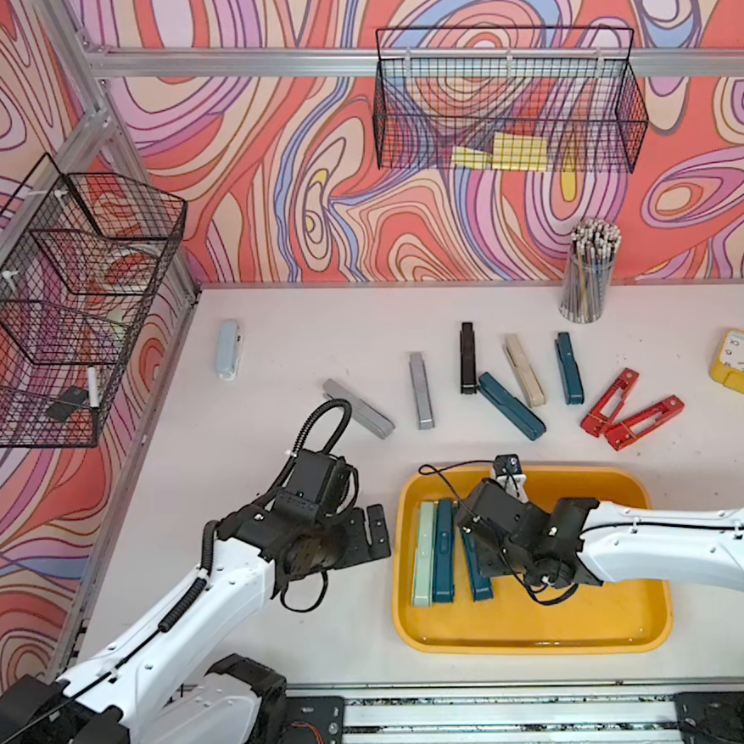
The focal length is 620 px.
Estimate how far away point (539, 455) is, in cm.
99.9
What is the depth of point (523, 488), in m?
0.817
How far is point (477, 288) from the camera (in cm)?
127.6
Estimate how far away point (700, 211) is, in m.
1.149
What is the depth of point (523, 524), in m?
0.670
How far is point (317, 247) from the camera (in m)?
1.202
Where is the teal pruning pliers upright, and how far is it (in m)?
(573, 391), 1.036 m
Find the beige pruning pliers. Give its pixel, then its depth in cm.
(534, 390), 103.6 cm
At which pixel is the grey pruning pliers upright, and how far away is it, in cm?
(420, 383), 105.1 cm
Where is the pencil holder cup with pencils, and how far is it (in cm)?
(587, 289), 111.2 cm
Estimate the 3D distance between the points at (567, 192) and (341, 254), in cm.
44.7
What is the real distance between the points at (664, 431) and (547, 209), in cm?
44.8
